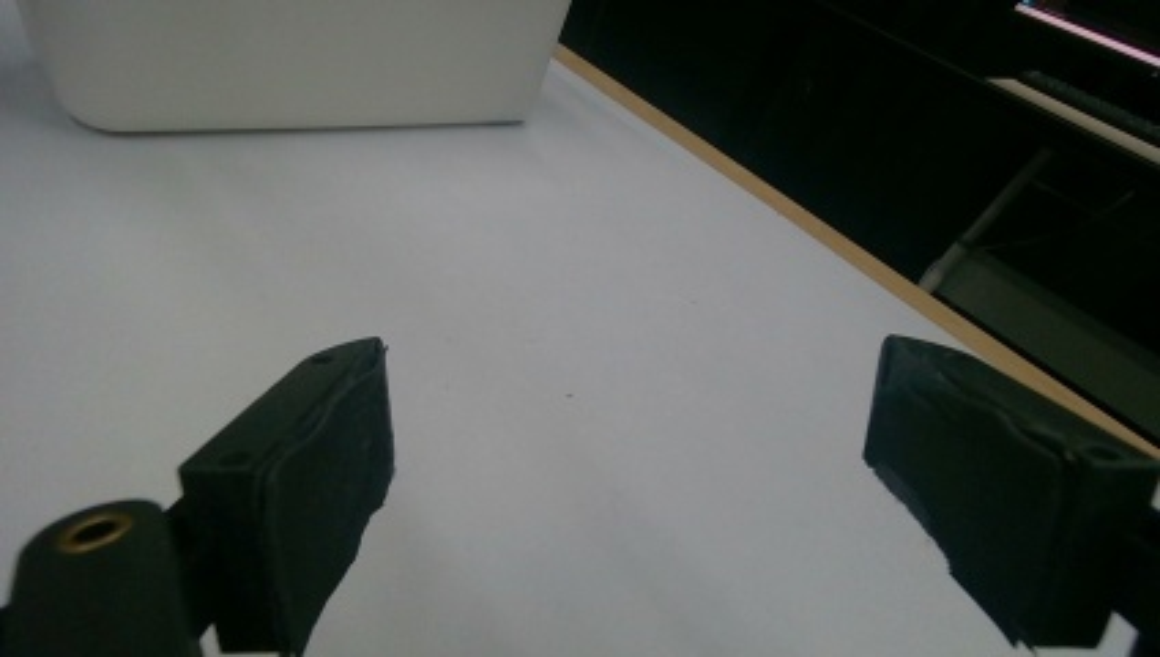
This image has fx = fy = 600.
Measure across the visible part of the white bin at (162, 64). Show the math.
Physical span ≈ 25.5 cm
Opposite edges: (47, 65), (545, 65)
Span in the image = 545 - 47 = 498 px
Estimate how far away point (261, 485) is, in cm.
6.0
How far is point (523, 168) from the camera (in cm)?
38.0
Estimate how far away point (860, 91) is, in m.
1.48
